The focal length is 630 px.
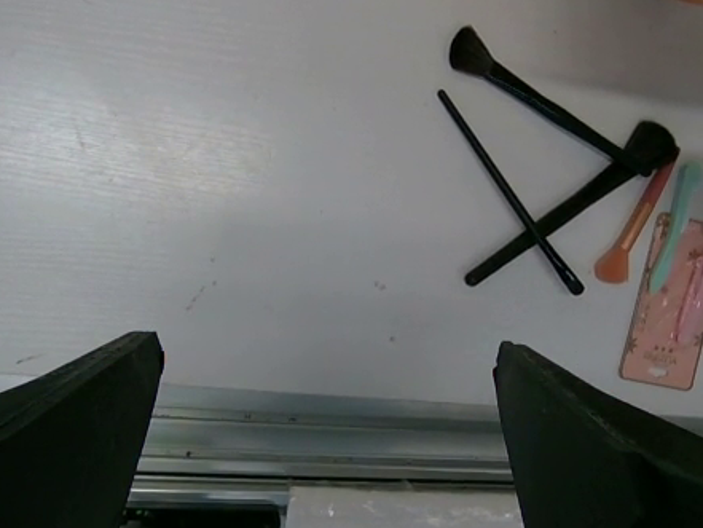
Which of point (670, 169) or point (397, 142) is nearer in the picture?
point (397, 142)

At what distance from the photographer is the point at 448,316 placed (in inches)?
18.28

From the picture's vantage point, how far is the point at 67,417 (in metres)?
0.10

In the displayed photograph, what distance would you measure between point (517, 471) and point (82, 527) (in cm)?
8.4

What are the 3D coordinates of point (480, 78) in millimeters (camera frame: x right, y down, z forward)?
(92, -132, 449)

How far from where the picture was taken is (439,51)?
44.2 cm

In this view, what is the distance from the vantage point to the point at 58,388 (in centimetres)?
10.3

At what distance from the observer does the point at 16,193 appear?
1.315 feet

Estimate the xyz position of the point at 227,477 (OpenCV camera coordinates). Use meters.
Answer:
(-0.091, 0.157, 0.455)

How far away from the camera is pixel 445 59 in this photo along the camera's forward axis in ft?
1.46

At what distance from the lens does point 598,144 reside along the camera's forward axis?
18.28 inches

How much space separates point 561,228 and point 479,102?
114 mm

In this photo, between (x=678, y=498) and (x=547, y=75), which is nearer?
(x=678, y=498)

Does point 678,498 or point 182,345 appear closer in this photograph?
point 678,498

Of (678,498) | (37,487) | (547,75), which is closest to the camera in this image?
(678,498)

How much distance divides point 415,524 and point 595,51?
378mm

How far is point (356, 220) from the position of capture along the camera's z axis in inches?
17.47

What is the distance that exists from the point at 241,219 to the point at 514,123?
0.21 metres

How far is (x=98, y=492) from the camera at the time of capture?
0.11 metres

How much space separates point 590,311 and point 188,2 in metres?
0.37

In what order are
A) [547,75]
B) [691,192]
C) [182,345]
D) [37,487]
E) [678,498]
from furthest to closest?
1. [691,192]
2. [547,75]
3. [182,345]
4. [37,487]
5. [678,498]

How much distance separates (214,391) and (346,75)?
0.783 ft

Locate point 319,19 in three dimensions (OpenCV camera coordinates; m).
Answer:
(-0.021, -0.164, 0.425)
